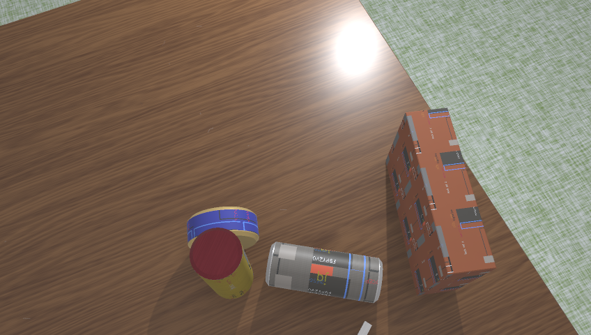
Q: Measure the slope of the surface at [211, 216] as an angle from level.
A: Approx. 9 degrees
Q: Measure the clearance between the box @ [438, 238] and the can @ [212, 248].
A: Approx. 198 mm
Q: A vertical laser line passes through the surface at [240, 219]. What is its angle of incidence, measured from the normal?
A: Approx. 36 degrees
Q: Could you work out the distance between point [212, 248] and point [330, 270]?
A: Approx. 147 mm
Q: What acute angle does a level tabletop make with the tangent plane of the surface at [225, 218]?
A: Approx. 12 degrees
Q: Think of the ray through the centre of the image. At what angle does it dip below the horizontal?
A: Approx. 66 degrees
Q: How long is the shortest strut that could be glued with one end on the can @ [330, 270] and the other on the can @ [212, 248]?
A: Approx. 18 mm
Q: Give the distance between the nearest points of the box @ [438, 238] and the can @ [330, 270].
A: Approx. 41 mm
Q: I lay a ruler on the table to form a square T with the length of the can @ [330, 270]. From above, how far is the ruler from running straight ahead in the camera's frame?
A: Approx. 9 degrees
